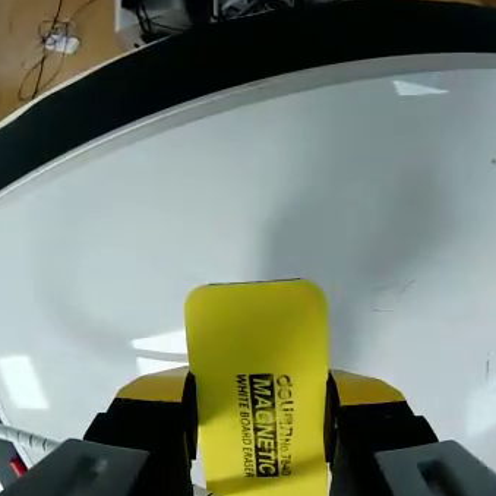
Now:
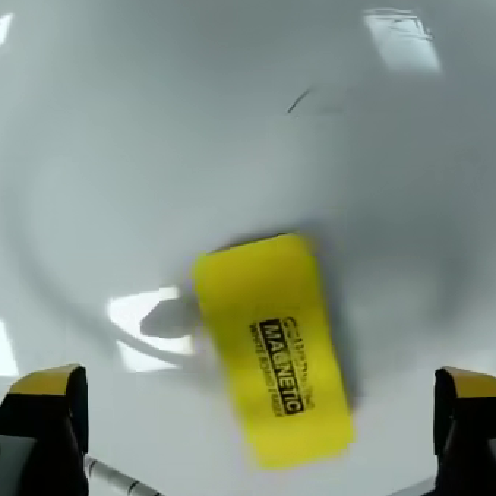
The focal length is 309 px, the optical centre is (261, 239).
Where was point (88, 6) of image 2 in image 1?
hidden
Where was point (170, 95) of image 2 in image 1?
hidden
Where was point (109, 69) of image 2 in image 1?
hidden
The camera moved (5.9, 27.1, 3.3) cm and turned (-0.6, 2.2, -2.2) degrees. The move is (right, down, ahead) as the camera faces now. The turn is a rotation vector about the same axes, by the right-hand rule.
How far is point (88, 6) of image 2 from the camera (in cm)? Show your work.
In image 1: hidden, so can't triangulate
Depth by eye: about 15.0 cm
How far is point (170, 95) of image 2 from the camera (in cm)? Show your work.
In image 1: hidden, so can't triangulate
Depth by eye: about 14.8 cm
